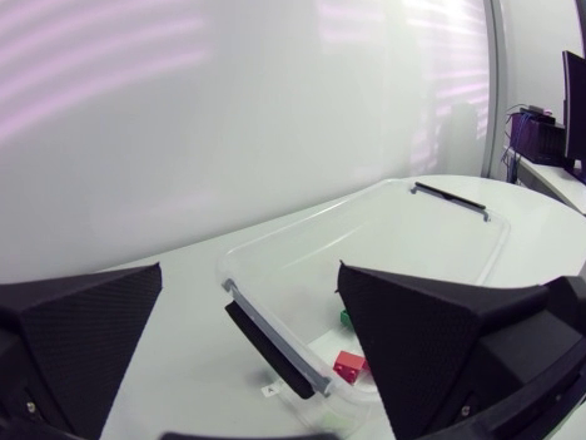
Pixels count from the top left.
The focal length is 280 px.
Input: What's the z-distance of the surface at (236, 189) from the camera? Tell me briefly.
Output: Roughly 602 millimeters.
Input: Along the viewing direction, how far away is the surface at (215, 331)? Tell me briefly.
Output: Roughly 376 millimeters.
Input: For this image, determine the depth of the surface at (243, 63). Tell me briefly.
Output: Depth: 497 millimeters.
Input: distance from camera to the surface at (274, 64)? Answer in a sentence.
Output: The camera is 532 millimeters from the surface at (274, 64).
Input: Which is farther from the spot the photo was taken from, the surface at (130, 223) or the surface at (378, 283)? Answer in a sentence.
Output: The surface at (130, 223) is farther.
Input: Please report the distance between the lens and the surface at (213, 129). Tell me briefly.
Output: Around 522 millimeters.
